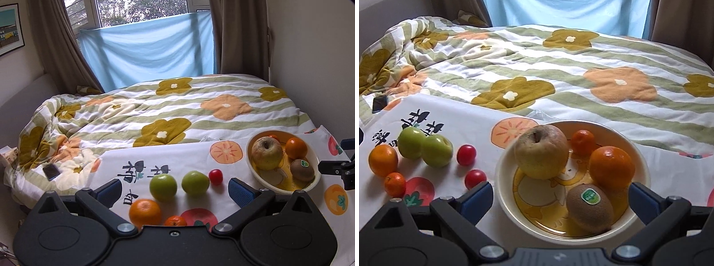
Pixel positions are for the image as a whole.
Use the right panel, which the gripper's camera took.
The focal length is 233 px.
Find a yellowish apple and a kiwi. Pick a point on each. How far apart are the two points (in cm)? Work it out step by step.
Yellowish apple: at (541, 152), depth ≈ 28.0 cm
Kiwi: at (589, 208), depth ≈ 24.6 cm
Offset across the image ≈ 8.1 cm
Depth offset = 28.0 − 24.6 = 3.4 cm
Total distance = √(offset across the image² + depth offset²) = √(8.1² + 3.4²) = 8.8 cm
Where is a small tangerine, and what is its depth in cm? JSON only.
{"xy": [395, 184], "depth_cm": 28.3}
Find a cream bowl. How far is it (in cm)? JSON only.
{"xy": [640, 156], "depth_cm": 30.9}
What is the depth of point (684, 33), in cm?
120.1
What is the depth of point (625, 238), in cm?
25.6
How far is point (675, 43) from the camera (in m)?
1.261
